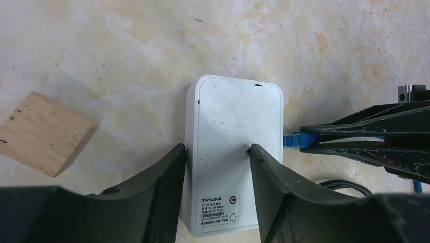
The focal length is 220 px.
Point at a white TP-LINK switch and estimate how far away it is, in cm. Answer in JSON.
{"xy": [234, 116], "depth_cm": 14.7}
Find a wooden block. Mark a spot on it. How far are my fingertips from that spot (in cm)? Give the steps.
Where the fingertips would meet: pixel (218, 150), depth ~ 14.9 cm
Wooden block: pixel (43, 132), depth ~ 9.9 cm
Forward = object depth - fingertip depth = 9.9 - 14.9 = -5.0 cm
Right of the fingertips ~ -8.0 cm
Down from the fingertips ~ -1.4 cm
Distance = sqrt(forward**2 + right**2 + down**2) = sqrt((-5.0)**2 + (-8.0)**2 + (-1.4)**2) = 9.5 cm
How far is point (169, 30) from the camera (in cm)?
15.4
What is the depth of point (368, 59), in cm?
23.8
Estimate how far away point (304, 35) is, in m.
0.20
